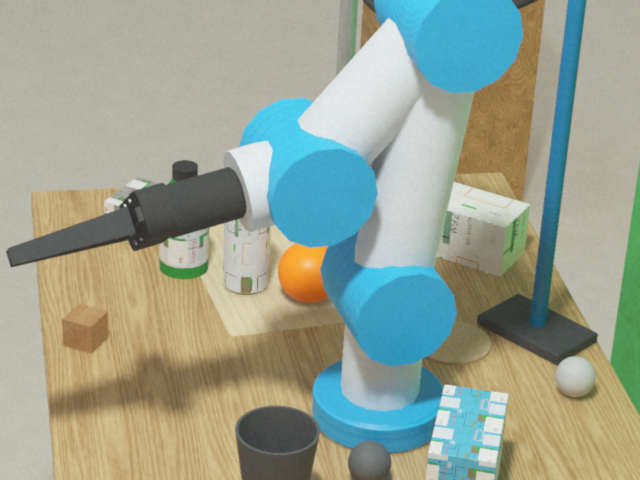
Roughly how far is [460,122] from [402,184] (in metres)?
0.080

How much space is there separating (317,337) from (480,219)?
259mm

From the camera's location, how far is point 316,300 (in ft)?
6.807

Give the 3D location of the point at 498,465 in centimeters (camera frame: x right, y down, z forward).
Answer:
(17.5, 22.1, 179.2)

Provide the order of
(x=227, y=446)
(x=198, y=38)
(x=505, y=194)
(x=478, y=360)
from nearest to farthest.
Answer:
(x=227, y=446), (x=478, y=360), (x=505, y=194), (x=198, y=38)

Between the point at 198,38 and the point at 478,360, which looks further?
the point at 198,38

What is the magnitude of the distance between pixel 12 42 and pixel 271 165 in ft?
10.451

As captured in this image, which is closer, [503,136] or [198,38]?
[503,136]

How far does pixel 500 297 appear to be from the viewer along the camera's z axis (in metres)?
2.122

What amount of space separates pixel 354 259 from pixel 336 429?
178 mm

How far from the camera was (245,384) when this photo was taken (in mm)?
1941

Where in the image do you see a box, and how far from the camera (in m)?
(483, 230), 2.148 m

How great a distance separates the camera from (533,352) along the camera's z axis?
6.616 feet

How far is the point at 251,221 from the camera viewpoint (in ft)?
5.631

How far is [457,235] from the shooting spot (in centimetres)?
216.9

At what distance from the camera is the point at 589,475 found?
1.828 meters

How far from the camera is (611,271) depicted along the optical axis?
12.675 feet

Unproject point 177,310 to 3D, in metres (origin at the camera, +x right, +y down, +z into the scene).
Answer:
(-0.161, 0.079, 2.065)

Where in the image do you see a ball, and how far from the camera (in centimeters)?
(369, 461), 177.3 centimeters
